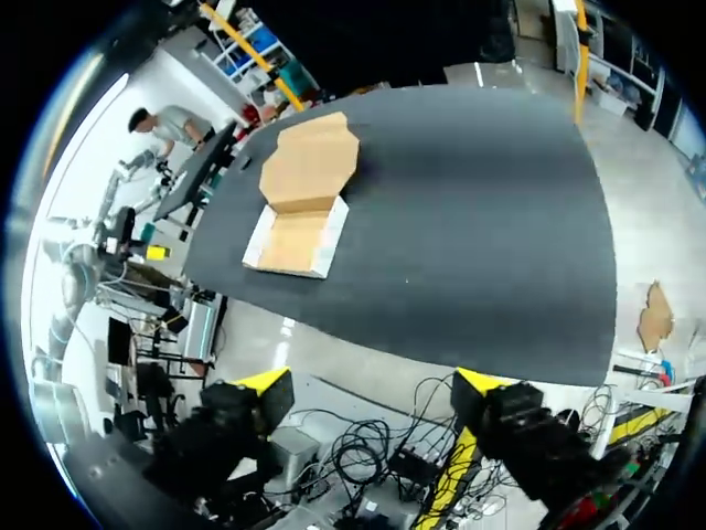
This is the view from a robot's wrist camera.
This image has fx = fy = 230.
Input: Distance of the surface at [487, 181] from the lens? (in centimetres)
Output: About 33.0 cm.
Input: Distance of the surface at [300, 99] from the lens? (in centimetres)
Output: About 209.9 cm.
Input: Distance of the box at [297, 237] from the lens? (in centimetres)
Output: About 44.4 cm.
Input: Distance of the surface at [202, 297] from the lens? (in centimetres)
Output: About 156.6 cm.
